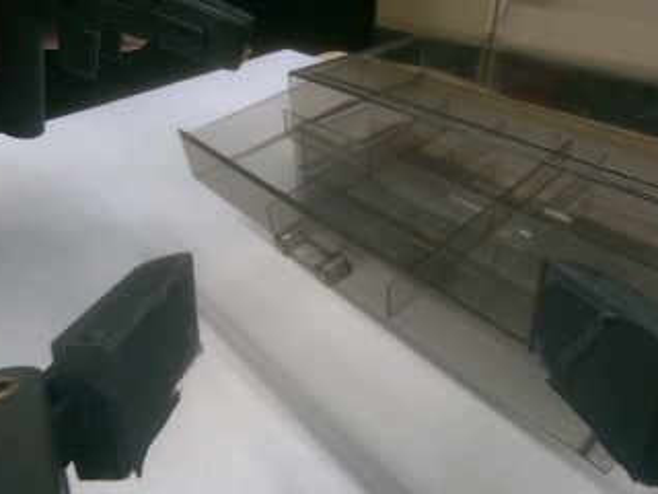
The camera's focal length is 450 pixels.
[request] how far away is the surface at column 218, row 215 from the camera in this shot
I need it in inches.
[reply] About 13.4 in
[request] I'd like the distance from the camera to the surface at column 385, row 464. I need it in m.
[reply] About 0.193 m
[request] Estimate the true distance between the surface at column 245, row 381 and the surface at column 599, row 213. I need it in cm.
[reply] About 17.7 cm
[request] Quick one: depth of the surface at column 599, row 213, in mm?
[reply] About 177 mm
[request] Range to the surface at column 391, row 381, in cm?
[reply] About 22.4 cm
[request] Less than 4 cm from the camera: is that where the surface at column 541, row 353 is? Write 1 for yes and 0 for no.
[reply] 0
